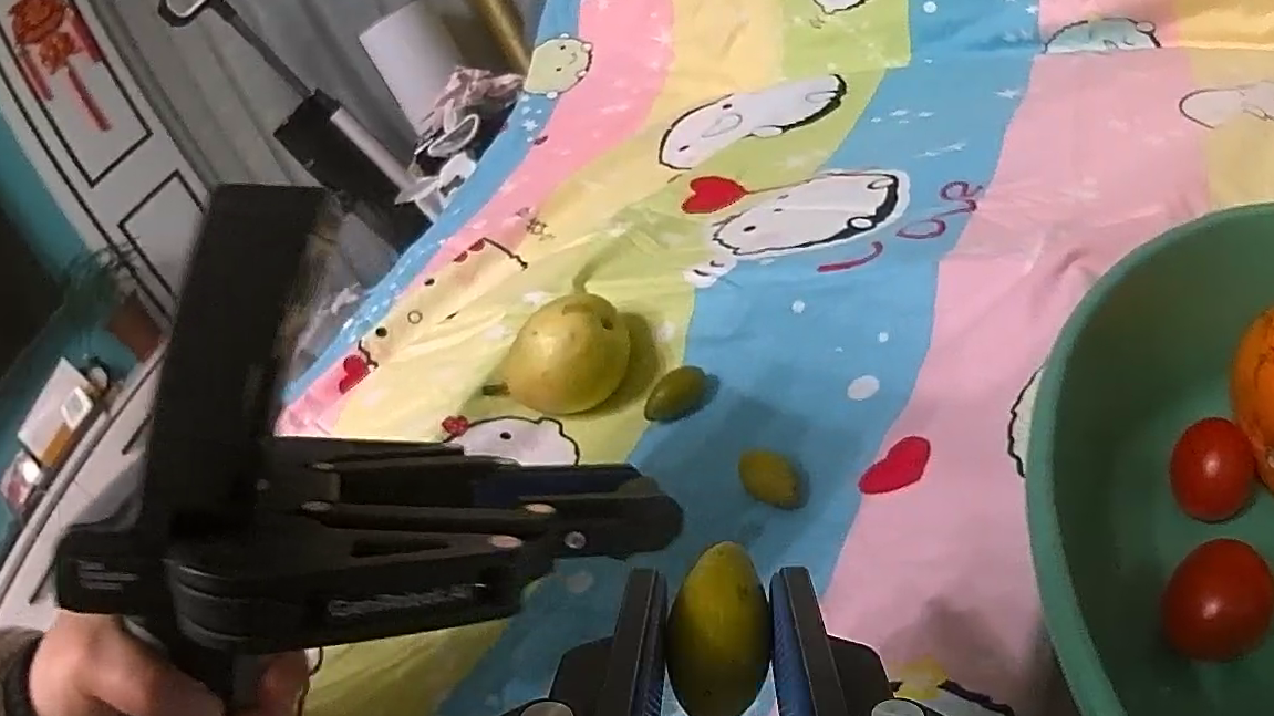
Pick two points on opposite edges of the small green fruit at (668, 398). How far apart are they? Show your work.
True size ~ 3.3 cm
Edge pixels: (644, 413), (707, 375)
Size in pixels = sqrt((707 - 644)**2 + (413 - 375)**2) = 74 px
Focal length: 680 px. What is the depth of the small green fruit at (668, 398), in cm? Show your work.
Distance = focal length * true size / size in pixels = 680 * 3.3 / 74 = 30.3 cm
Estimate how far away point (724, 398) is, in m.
0.305
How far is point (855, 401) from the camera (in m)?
0.268
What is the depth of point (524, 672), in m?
0.235
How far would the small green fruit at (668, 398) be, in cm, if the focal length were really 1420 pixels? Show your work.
Distance = focal length * true size / size in pixels = 1420 * 3.3 / 74 = 63.3 cm
